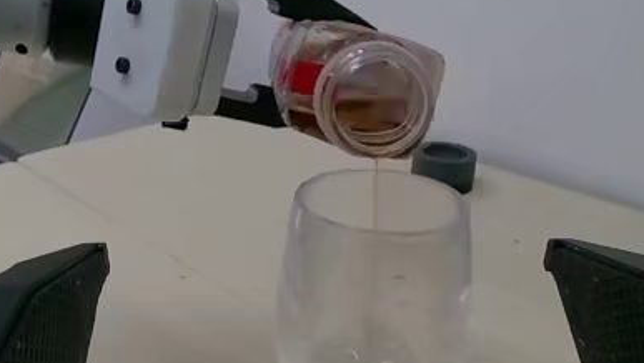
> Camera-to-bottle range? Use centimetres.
22.2 centimeters.
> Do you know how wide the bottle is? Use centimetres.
I'd put it at 4.1 centimeters.
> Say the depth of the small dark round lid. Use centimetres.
That's 63.2 centimeters.
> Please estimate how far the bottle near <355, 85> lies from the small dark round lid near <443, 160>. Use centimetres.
Looks like 43.4 centimeters.
